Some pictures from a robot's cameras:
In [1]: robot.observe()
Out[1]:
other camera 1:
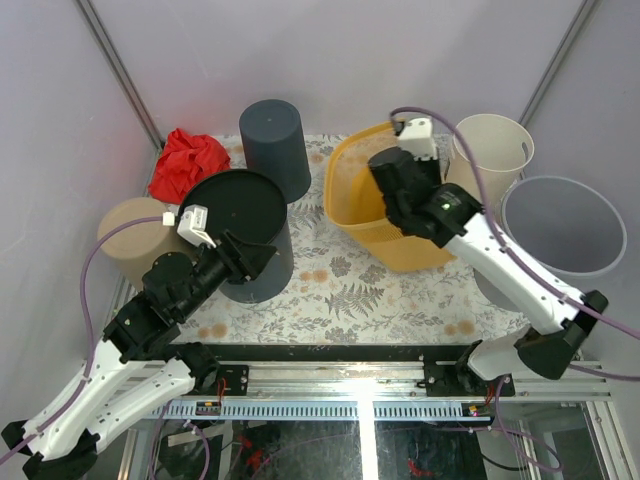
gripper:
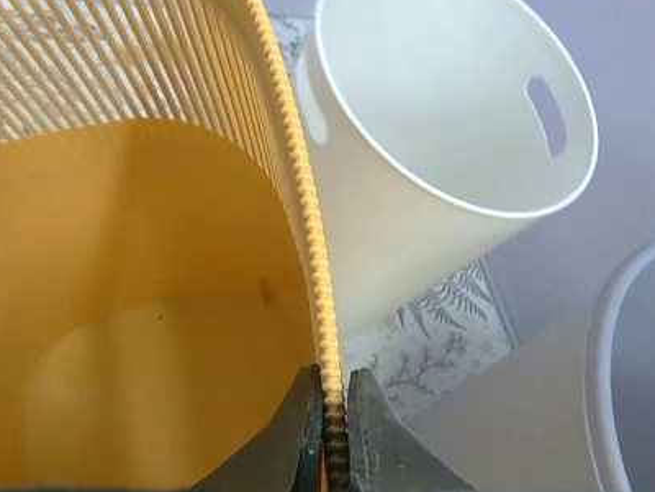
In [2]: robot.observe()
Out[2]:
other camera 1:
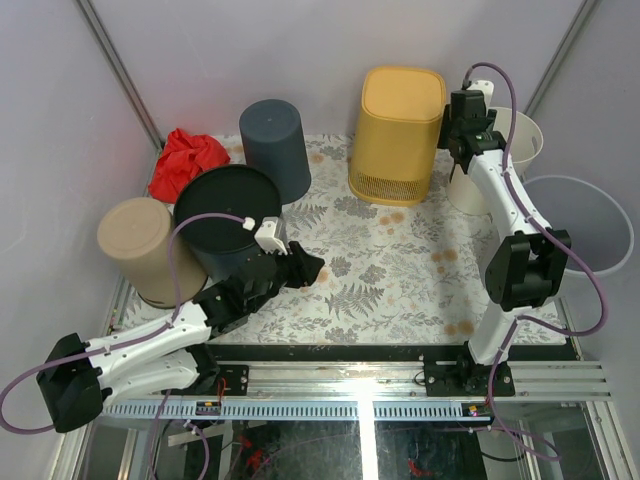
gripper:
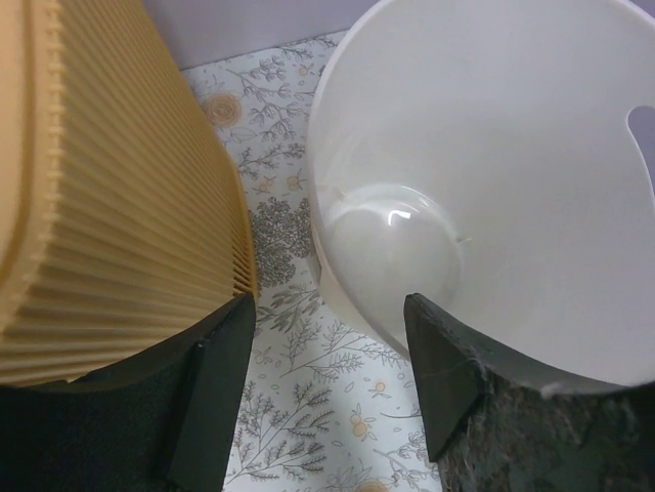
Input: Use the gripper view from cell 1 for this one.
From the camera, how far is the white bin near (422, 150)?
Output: 54.4 cm
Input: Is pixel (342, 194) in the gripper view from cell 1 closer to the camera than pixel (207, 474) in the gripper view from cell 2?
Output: no
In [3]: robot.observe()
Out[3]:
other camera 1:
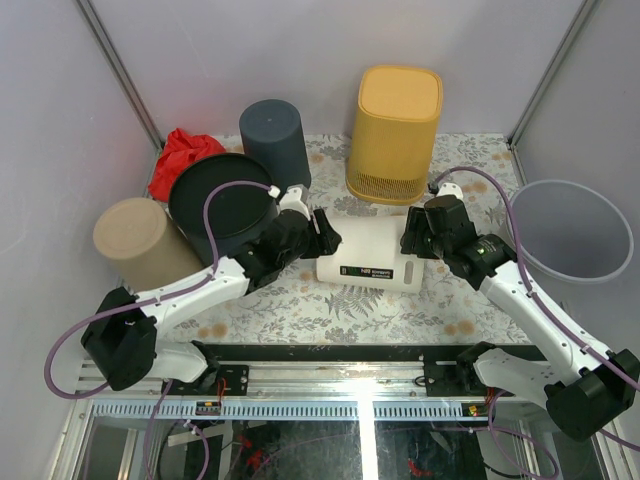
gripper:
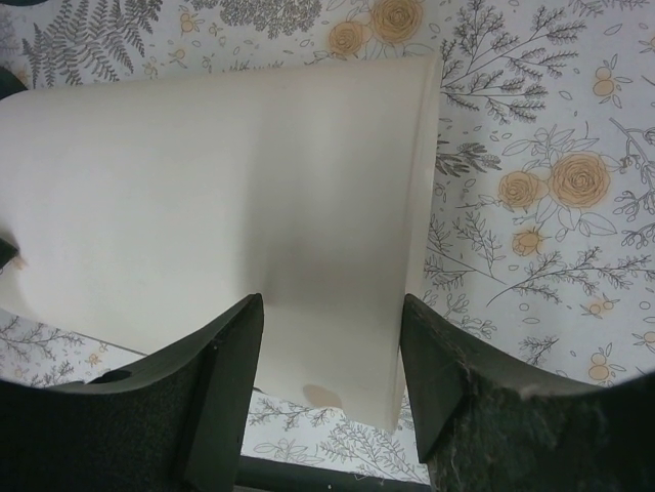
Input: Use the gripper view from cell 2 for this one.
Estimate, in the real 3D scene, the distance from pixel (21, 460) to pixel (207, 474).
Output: 5.7 cm
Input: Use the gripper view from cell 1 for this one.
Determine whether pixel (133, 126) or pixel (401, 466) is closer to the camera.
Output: pixel (401, 466)
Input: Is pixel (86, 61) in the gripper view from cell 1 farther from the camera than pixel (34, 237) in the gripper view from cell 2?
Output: yes
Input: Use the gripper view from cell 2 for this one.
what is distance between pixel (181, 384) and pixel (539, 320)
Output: 23.8 cm
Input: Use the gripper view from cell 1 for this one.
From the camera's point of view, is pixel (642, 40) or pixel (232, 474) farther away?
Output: pixel (642, 40)
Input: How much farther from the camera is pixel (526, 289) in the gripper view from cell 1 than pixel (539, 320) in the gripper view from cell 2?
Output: 41.1 cm
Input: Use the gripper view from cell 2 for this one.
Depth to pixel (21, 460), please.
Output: 4.2 cm
